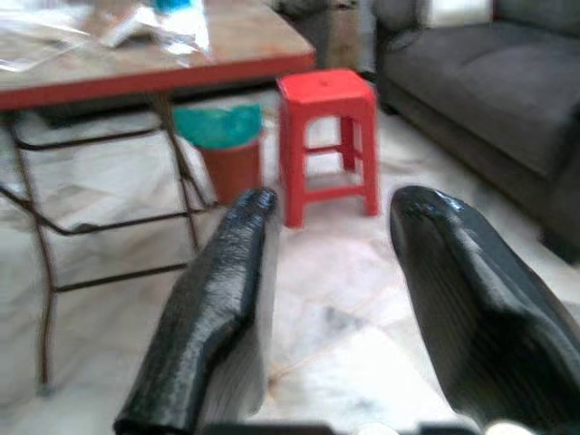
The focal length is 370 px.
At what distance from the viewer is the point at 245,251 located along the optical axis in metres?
0.06

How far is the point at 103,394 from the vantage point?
831 mm

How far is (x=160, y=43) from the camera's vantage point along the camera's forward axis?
1.431 feet

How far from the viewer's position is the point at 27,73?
379 mm

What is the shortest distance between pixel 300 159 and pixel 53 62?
0.75 m

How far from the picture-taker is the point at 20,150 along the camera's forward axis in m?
0.85

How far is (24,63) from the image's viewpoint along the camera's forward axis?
1.283ft

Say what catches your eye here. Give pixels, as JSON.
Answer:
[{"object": "green liner", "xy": [227, 144]}]

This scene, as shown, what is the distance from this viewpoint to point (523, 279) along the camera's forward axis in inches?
2.37

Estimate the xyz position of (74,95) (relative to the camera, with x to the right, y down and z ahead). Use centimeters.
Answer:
(-22.7, -12.3, 38.9)

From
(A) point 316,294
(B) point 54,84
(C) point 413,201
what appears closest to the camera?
(C) point 413,201

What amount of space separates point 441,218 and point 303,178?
41.60 inches

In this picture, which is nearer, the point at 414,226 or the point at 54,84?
the point at 414,226

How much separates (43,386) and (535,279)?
1.08 meters

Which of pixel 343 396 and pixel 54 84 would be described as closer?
pixel 54 84

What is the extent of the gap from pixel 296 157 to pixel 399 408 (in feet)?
2.25

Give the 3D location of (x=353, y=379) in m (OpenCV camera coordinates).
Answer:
(0.146, 0.377, 0.828)

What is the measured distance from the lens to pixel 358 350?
2.885ft
